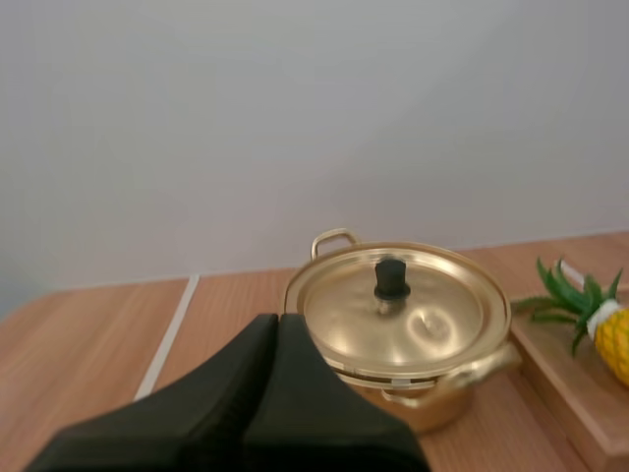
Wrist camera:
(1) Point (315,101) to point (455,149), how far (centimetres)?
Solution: Approximately 17.9 cm.
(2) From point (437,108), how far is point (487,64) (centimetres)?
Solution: 6.8 cm or so.
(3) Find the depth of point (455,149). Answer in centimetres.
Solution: Looks like 46.1 cm.
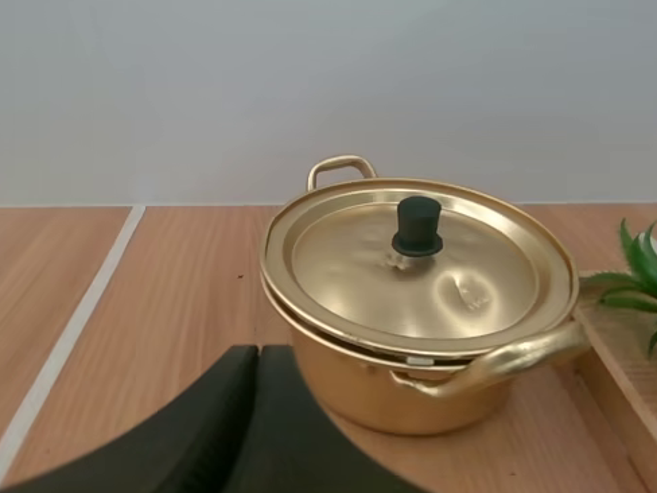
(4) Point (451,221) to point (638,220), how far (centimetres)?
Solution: Approximately 26.0 cm.
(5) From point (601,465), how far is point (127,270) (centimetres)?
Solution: 33.4 cm or so.
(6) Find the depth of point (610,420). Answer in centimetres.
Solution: Looks like 28.2 cm.
